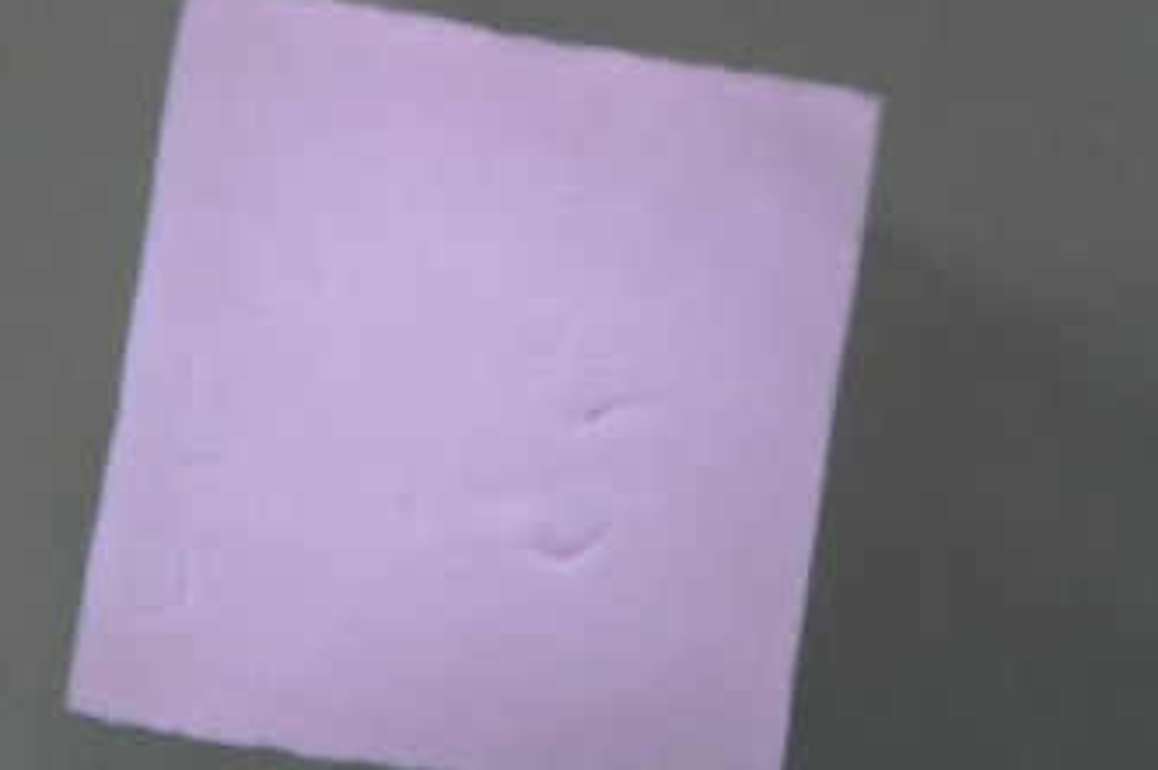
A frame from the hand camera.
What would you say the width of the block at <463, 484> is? 0.06 m
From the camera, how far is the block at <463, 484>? 0.14 m
